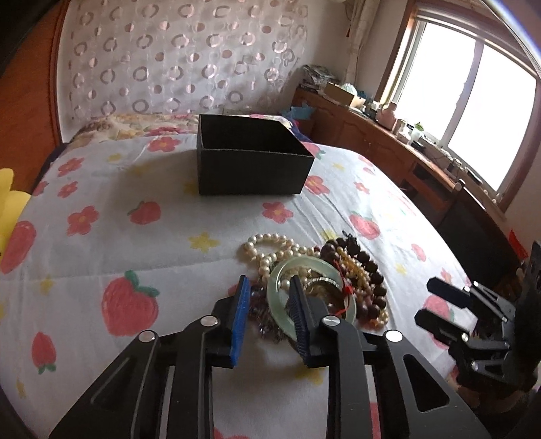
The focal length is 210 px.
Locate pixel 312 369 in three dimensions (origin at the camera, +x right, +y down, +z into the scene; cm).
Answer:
(3.1, 10.1, 12.3)

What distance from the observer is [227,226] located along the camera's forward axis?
200mm

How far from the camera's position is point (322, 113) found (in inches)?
65.97

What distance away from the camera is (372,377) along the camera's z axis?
12.2 cm

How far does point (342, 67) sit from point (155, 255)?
242.8cm

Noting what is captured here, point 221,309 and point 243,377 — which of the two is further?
point 243,377

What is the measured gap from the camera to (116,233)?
15.7cm

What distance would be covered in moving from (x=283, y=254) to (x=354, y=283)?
2.77 inches

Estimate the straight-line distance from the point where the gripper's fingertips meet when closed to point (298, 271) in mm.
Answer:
37

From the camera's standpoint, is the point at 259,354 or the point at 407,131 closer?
the point at 259,354

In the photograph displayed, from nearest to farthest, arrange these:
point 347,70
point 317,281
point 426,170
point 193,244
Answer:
point 317,281
point 193,244
point 426,170
point 347,70

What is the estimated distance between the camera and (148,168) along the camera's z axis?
0.773ft

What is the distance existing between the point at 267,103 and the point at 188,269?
2.196m

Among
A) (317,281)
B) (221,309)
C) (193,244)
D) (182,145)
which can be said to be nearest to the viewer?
(221,309)

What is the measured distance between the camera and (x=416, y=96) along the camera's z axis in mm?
1259

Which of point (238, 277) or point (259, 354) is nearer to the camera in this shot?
point (259, 354)

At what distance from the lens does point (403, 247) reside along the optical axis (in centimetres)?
25.2

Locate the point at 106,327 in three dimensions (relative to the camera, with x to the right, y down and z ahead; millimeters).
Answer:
(-118, 70, 102)

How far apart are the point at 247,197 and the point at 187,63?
6.277ft

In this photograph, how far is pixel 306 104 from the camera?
180.3 cm

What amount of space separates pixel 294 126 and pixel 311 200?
1244mm

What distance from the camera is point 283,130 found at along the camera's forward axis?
11.46 inches

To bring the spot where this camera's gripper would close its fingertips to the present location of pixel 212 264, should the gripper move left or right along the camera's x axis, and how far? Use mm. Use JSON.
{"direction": "left", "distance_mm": 48}

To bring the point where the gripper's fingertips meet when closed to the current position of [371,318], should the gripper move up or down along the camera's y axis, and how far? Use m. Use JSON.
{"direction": "down", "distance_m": 0.044}

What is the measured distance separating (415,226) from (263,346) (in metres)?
0.329

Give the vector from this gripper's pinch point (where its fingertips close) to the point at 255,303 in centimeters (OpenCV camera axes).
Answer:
(-1.0, 1.9, 1.6)

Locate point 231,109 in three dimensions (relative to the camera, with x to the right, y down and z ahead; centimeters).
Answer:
(-39.1, -121.9, 183.7)
